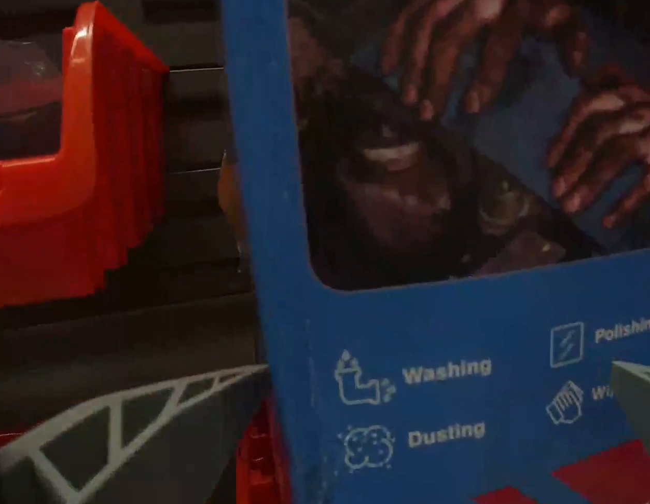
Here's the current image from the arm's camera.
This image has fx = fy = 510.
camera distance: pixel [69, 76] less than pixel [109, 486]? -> nope
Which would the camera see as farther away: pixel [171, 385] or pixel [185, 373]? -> pixel [185, 373]
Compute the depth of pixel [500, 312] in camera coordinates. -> 10.2 centimetres
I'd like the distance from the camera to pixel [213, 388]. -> 9.9 centimetres
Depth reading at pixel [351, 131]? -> 9.0 centimetres
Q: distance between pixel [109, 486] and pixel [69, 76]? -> 8.8 centimetres
